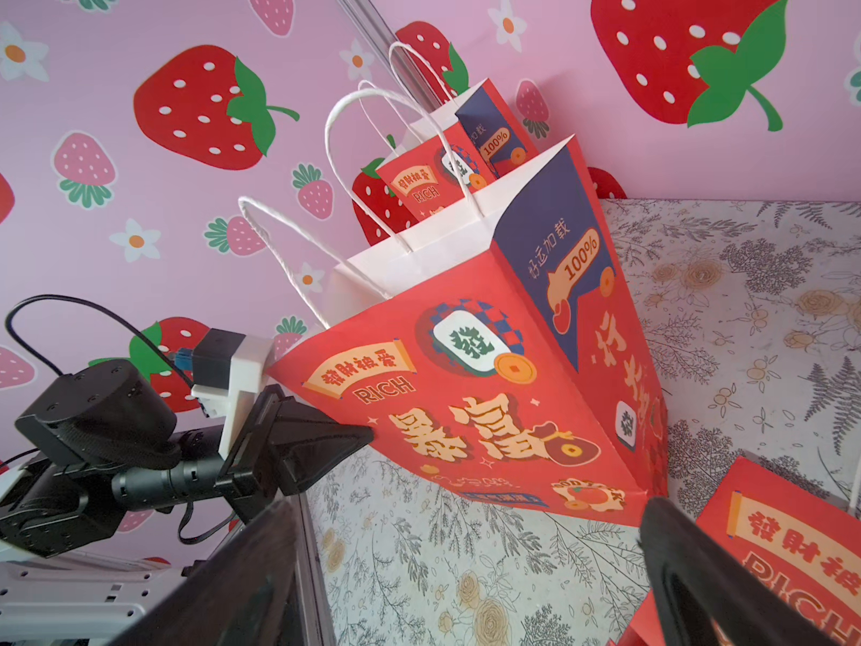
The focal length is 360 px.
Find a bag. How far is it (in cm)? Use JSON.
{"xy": [485, 353], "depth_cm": 19.4}
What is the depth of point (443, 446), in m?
0.298
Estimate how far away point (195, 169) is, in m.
0.595
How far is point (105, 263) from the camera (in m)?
0.570
